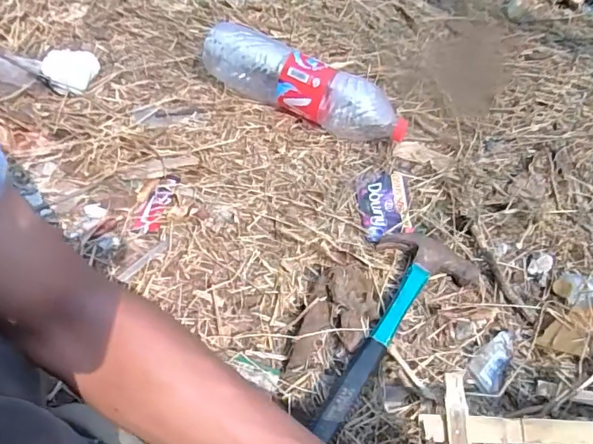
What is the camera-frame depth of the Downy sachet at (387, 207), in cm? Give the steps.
Opposite edges: (364, 173), (376, 242)
True size across the line of sight ≈ 9.7 cm
Size in pixels = √((376 - 364)² + (242 - 173)²) = 70 px
Focal length ≈ 470 px
Distance from the camera = focal length × true size / size in pixels = 470 × 9.7 / 70 = 65.1 cm
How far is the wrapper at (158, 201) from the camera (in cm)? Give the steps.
Opposite edges: (171, 175), (141, 234)
True size across the line of sight ≈ 8.3 cm
Size in pixels = √((171 - 141)² + (234 - 175)²) = 66 px
Distance from the camera = focal length × true size / size in pixels = 470 × 8.3 / 66 = 59.1 cm
